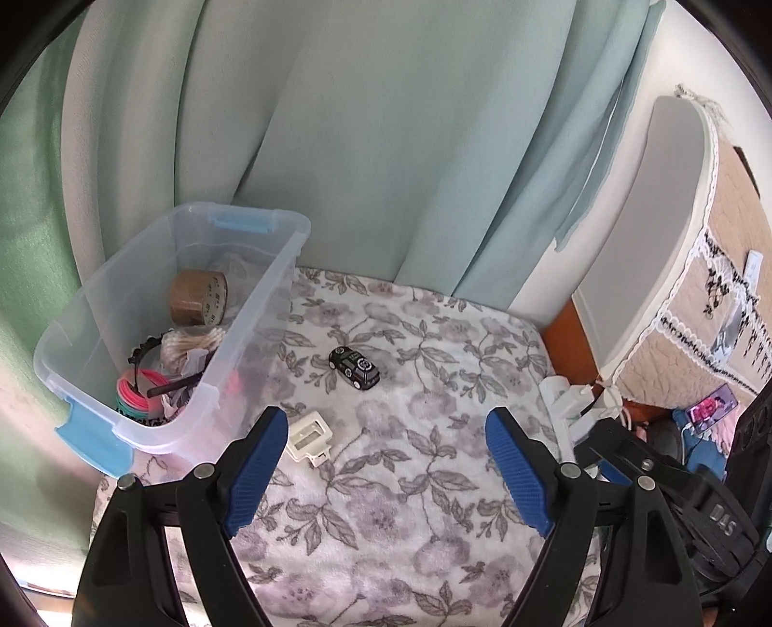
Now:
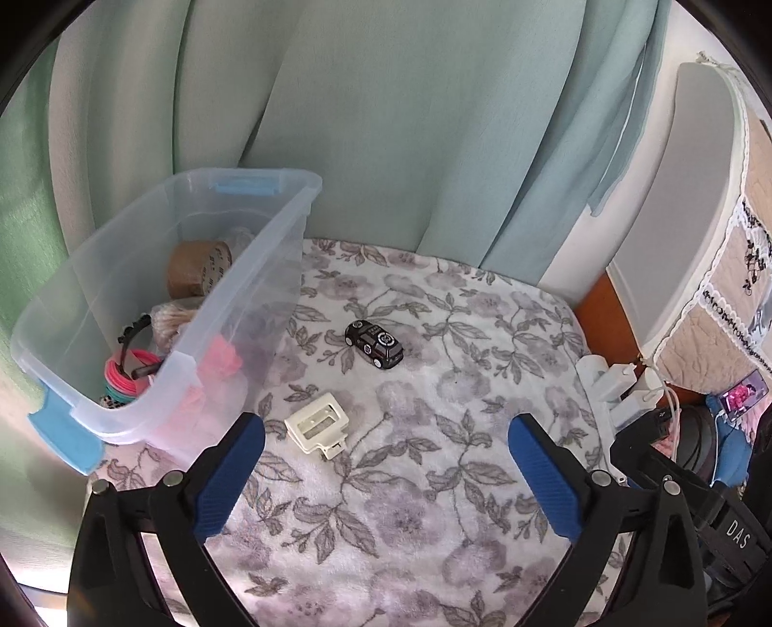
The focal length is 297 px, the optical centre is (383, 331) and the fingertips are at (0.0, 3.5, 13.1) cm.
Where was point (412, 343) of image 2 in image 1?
[387, 366]
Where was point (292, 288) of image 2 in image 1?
[281, 314]
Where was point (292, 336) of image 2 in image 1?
[282, 360]
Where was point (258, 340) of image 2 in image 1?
[253, 363]
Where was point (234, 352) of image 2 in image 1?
[237, 375]
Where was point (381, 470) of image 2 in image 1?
[360, 476]
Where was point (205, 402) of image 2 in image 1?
[216, 419]
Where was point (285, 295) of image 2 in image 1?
[276, 321]
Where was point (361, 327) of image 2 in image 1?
[342, 353]
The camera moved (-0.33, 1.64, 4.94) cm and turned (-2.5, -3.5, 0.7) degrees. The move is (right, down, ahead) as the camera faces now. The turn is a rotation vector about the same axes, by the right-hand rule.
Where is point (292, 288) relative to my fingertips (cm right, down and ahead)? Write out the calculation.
In image 1: (281, 314)
Lens distortion: too large to triangulate
Depth by eye ≈ 33.4 cm
Right of the camera ≈ -10.7 cm
Down from the camera ≈ -5.1 cm
Offset = (right, down, depth) - fingertips = (-10.7, -5.1, 33.4) - (0.0, 3.5, 13.1) = (-10.7, -8.6, 20.3) cm
Is that point where the fingertips would close? no
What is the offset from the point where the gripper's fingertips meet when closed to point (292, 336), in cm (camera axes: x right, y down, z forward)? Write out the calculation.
In image 1: (282, 360)
Lens distortion: small
Corrected for the turn = (282, 360) rotated by (2.5, 3.5, -0.7) degrees = (302, 348)
Parallax in y = 348 - 336 = 12 px
Pixels from centre = 348 - 331 = 17 px
Depth = (focal length × move down - pixels from centre × move ahead) / parallax = (297 × 1.64 - 17 × 4.94) / 12 = (487.08 - 83.98) / 12 = 403.1 / 12 = 33.6 cm
Right of the camera ≈ -10.7 cm
Down from the camera ≈ 0.6 cm
Offset = (right, down, depth) - fingertips = (-10.7, 0.6, 33.6) - (0.0, 3.5, 13.1) = (-10.7, -2.9, 20.5) cm
Is that point where the fingertips would close? no
